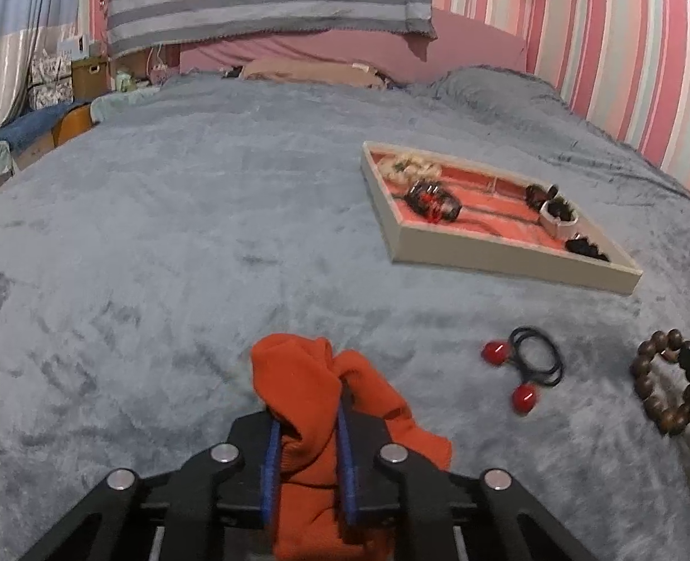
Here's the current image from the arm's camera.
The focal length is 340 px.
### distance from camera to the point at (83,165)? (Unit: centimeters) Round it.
39

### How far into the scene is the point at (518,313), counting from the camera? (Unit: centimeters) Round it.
25

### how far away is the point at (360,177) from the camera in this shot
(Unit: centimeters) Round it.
42

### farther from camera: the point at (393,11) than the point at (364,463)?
Yes.

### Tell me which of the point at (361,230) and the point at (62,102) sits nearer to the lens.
point at (361,230)

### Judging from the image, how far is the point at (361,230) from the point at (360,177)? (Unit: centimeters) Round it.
14

